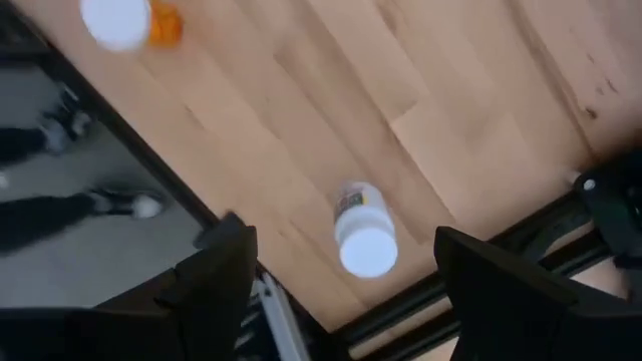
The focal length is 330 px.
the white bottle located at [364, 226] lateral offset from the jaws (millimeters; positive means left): -24
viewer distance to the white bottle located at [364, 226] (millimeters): 243
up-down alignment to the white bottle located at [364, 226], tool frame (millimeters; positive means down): 60
